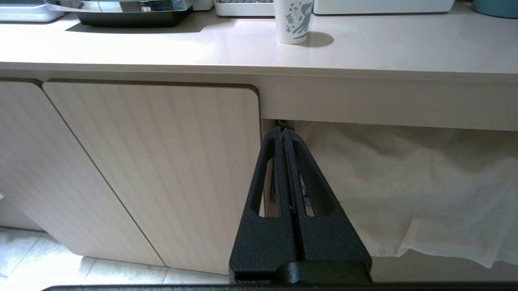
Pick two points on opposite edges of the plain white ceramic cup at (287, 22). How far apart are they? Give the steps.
Real size ≈ 5.6 cm
Edges: (275, 22), (309, 22)
Size in the image = 309 − 275 = 34 px
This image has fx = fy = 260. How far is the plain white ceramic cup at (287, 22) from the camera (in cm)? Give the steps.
Distance = focal length × real size ÷ size in the image = 260 × 5.6 ÷ 34 = 42.8 cm
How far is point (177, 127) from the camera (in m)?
0.502
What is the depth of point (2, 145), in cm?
63.1
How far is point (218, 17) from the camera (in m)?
0.581
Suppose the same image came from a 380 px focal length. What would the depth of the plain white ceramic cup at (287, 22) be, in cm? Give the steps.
Distance = focal length × real size ÷ size in the image = 380 × 5.6 ÷ 34 = 62.6 cm
